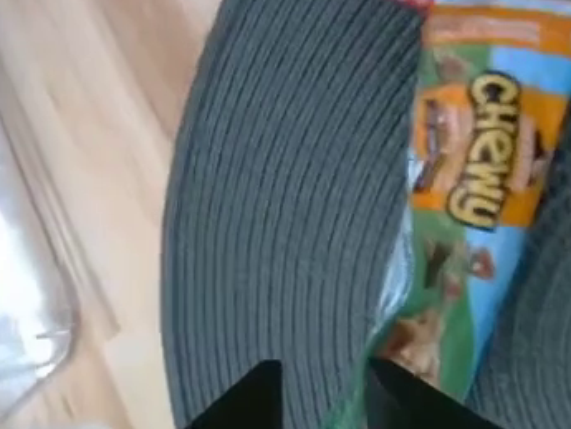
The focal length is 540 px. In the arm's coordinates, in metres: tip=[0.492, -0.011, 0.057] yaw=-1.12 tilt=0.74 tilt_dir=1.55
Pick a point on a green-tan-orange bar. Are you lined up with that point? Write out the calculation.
Green-tan-orange bar: pixel (449, 262)
Spot straight below the gripper: (441, 353)
Error right in the image ≈ 0.011 m
Error up in the image ≈ 0.025 m
Image right, in the arm's axes = (cos(yaw), sin(yaw)) = (cos(-1.12), sin(-1.12)) = (0.436, -0.900)
Image up, in the arm's axes = (-sin(yaw), cos(yaw)) = (0.900, 0.436)
Move = error right * image right + error up * image up = 0.011 * (0.436, -0.900) + 0.025 * (0.900, 0.436) = (0.027, 0.001) m
Target = tip + move = (0.492, -0.011) + (0.027, 0.001) = (0.519, -0.010) m
Distance to move = sqrt(0.027^2 + 0.001^2) = 0.027 m
Lined up (within 0.02 m)? 0.027 >= 0.02, so no
